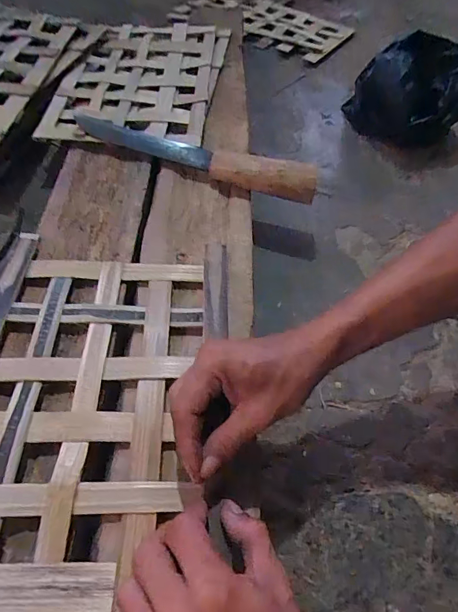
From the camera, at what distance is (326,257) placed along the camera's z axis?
0.528 metres

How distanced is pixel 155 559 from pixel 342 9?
1.256 m

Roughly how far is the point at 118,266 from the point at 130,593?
280 mm

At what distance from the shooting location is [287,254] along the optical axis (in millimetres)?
519

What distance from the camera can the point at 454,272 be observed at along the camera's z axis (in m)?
0.283

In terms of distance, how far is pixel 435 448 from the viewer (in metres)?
0.391

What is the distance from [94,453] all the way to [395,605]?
0.853ft

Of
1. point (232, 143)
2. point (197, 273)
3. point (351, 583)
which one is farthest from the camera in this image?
point (232, 143)

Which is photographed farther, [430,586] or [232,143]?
[232,143]

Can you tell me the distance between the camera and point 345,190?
0.618 m

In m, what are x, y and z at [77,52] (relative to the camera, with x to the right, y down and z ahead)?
(-0.238, -0.397, 0.636)

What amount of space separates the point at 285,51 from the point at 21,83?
54.9cm

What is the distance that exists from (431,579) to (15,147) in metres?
0.652

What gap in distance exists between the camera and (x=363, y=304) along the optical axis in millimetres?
290

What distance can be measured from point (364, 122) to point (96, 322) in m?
0.565

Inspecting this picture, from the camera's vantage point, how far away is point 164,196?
1.608ft

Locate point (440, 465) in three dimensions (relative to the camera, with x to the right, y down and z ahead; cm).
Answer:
(20.0, 15.1, 38.3)

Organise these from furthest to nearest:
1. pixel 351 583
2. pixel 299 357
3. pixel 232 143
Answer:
pixel 232 143 → pixel 351 583 → pixel 299 357

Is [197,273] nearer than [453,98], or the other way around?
[197,273]

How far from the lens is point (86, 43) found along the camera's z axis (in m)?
0.659

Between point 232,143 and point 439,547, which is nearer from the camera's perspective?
point 439,547

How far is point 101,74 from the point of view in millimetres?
631

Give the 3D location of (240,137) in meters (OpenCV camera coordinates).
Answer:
(0.017, -0.243, 0.584)
